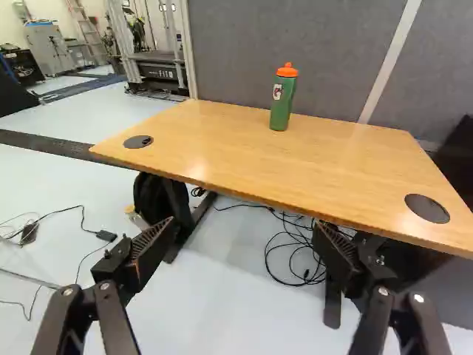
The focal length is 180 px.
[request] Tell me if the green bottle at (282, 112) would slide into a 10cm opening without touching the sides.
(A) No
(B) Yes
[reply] B
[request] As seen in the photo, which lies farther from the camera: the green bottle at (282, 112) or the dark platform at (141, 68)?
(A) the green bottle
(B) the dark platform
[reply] B
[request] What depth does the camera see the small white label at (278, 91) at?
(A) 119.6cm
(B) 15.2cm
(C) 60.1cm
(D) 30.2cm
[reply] C
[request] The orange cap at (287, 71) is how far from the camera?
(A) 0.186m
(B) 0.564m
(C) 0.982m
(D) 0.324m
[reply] B
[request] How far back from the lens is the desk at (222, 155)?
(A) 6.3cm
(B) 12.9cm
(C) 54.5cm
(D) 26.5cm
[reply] C
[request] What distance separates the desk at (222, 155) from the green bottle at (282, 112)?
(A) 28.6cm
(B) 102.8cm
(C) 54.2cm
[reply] A
